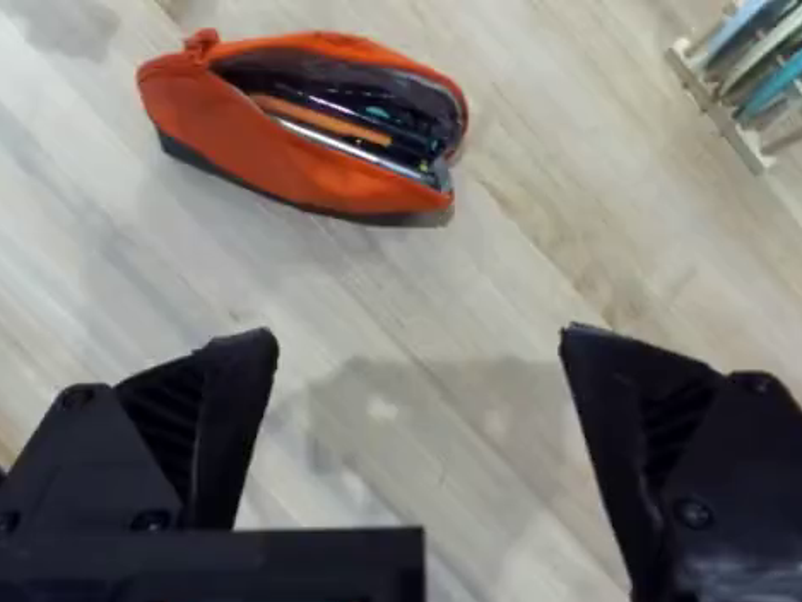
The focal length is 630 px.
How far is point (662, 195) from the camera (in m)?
0.512
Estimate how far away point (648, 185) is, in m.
0.512
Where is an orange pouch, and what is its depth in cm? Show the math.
Position in the image: (253, 118)
Edge pixels: (139, 88), (459, 144)
Size in the image = √((459 - 139)² + (144 - 88)²) = 325 px
True size ≈ 22.1 cm
Depth = focal length × true size / size in the image = 630 × 22.1 / 325 = 42.8 cm
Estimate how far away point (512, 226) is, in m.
0.499
